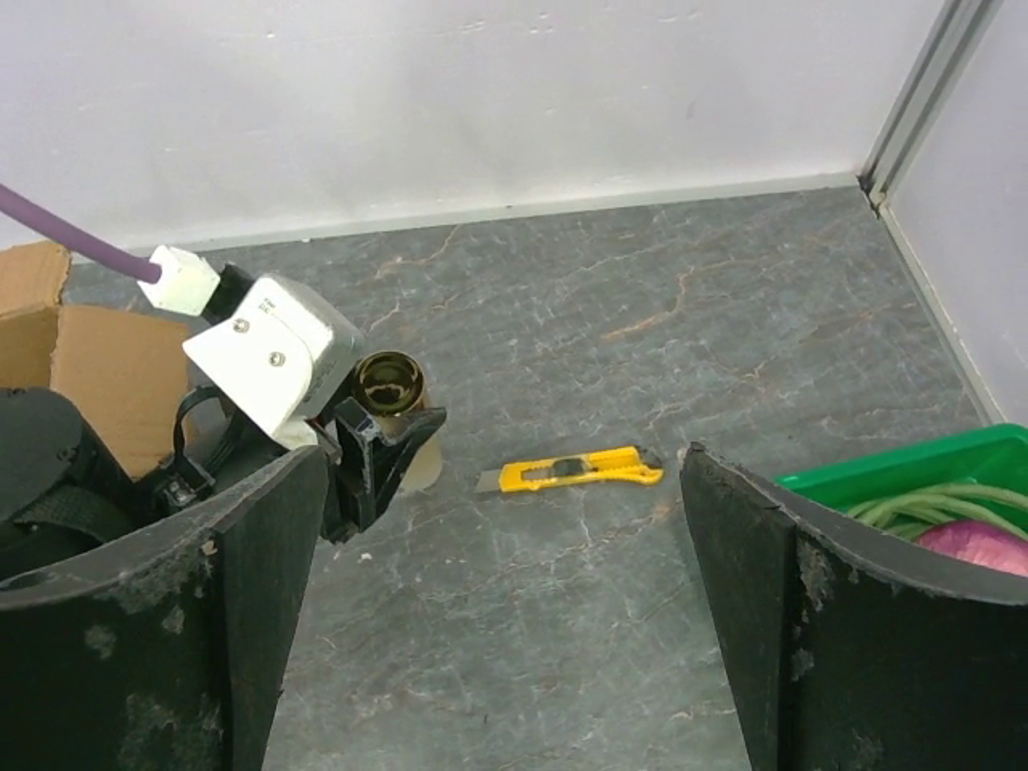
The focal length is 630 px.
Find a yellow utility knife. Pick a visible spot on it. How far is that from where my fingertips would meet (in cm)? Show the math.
Where the fingertips would meet: pixel (501, 463), depth ≈ 14.9 cm
Yellow utility knife: pixel (627, 465), depth ≈ 49.6 cm
Forward = object depth - fingertip depth = 49.6 - 14.9 = 34.7 cm
Right of the fingertips ≈ 9.4 cm
Down from the fingertips ≈ 4.4 cm
Distance = √(forward² + right² + down²) = √(34.7² + 9.4² + 4.4²) = 36.2 cm
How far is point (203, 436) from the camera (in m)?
0.278
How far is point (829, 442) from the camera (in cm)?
50.0
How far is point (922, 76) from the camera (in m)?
0.575
